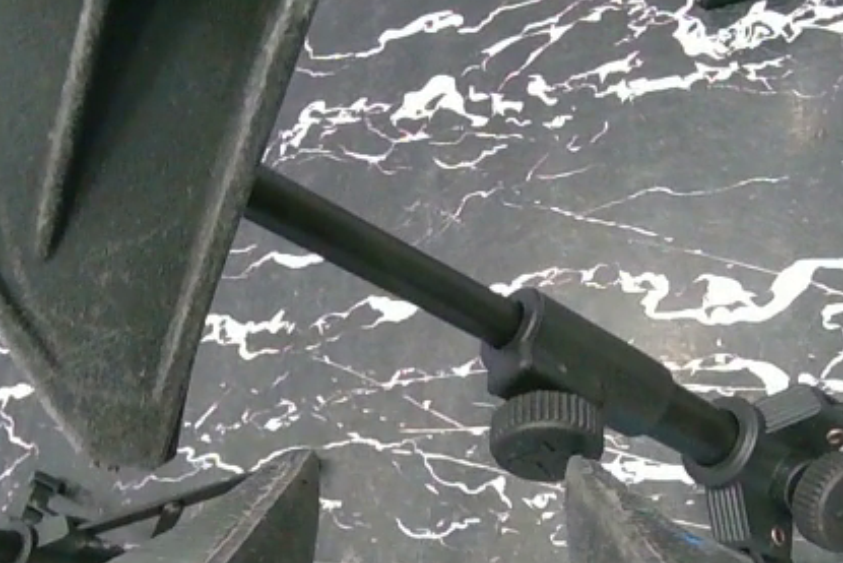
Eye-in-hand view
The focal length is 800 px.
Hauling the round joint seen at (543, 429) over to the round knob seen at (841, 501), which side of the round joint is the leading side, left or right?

Right.

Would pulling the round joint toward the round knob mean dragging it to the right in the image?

Yes.

